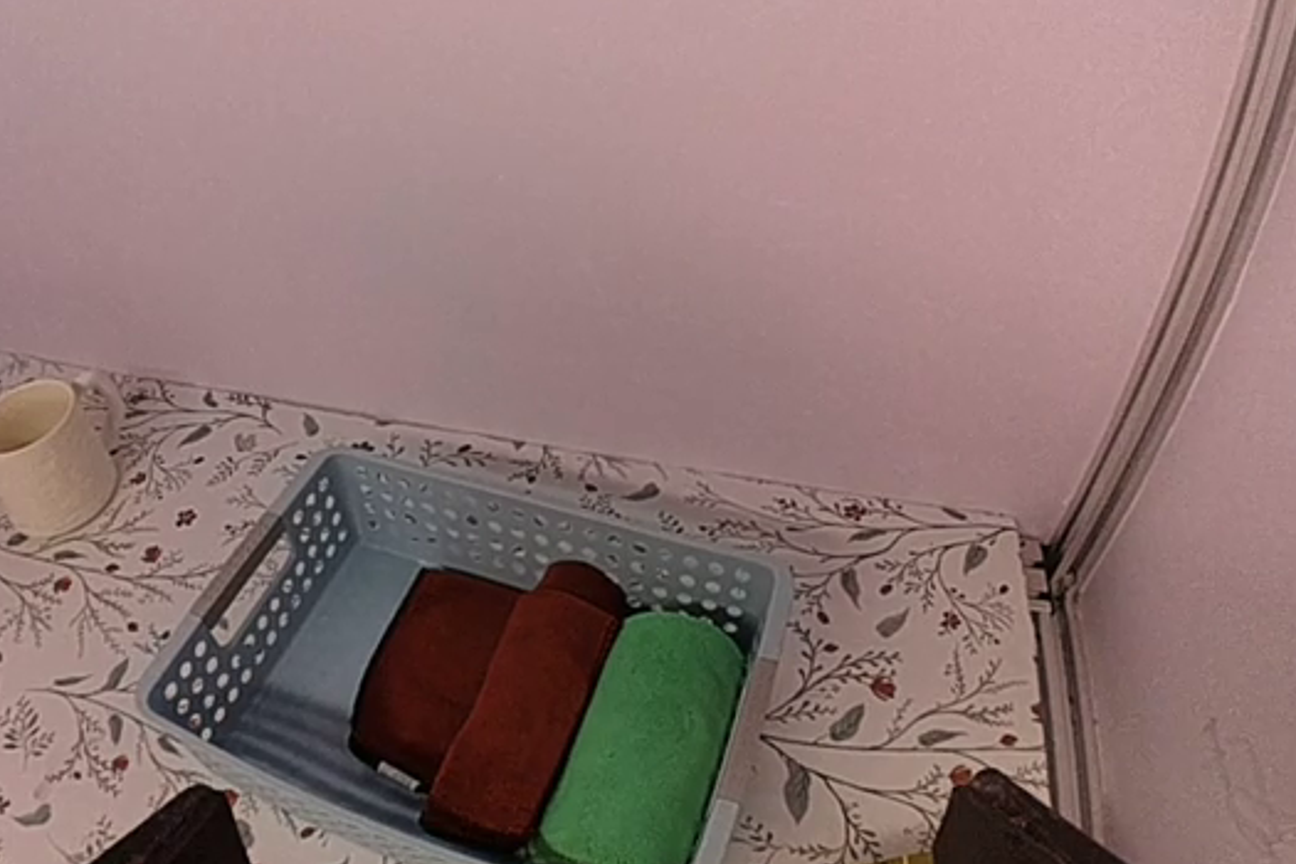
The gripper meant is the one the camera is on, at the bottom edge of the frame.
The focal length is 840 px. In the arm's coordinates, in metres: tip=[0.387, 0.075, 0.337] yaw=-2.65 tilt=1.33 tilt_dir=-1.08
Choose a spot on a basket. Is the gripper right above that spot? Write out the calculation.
Basket: at (250, 685)
Going straight down, the gripper lands: below the image
Offset right in the image ~ -0.202 m
Offset up in the image ~ 0.210 m
Image right, in the arm's axes = (cos(yaw), sin(yaw)) = (cos(-2.65), sin(-2.65)) = (-0.882, -0.472)
Image up, in the arm's axes = (-sin(yaw), cos(yaw)) = (0.472, -0.882)
Move = offset right * image right + offset up * image up = -0.202 * (-0.882, -0.472) + 0.210 * (0.472, -0.882) = (0.277, -0.090) m
New position = tip + move = (0.387, 0.075) + (0.277, -0.090) = (0.664, -0.015) m
Length of the move = sqrt(0.277**2 + (-0.090)**2) = 0.291 m
Lined up (within 0.02 m)? 0.291 >= 0.02, so no
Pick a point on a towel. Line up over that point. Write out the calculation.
Towel: at (509, 751)
Going straight down, the gripper lands: below the image
Offset right in the image ~ -0.040 m
Offset up in the image ~ 0.152 m
Image right, in the arm's axes = (cos(yaw), sin(yaw)) = (cos(-2.65), sin(-2.65)) = (-0.882, -0.472)
Image up, in the arm's axes = (-sin(yaw), cos(yaw)) = (0.472, -0.882)
Move = offset right * image right + offset up * image up = -0.040 * (-0.882, -0.472) + 0.152 * (0.472, -0.882) = (0.107, -0.115) m
New position = tip + move = (0.387, 0.075) + (0.107, -0.115) = (0.494, -0.040) m
Length of the move = sqrt(0.107**2 + (-0.115)**2) = 0.157 m
Lined up before the move (within 0.02 m)? 0.157 >= 0.02, so no
